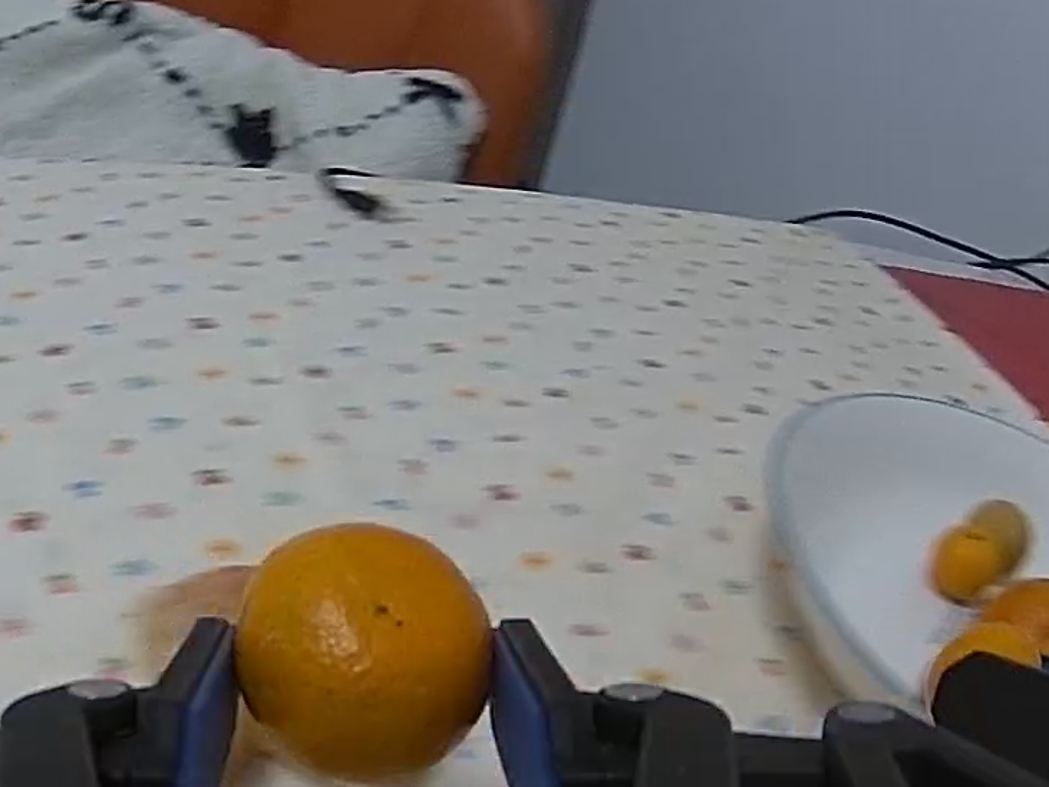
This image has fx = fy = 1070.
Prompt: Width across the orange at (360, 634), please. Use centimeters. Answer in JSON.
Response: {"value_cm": 3.4}

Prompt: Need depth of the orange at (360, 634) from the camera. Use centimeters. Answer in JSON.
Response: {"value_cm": 13.3}

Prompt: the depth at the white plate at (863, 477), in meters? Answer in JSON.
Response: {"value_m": 0.331}

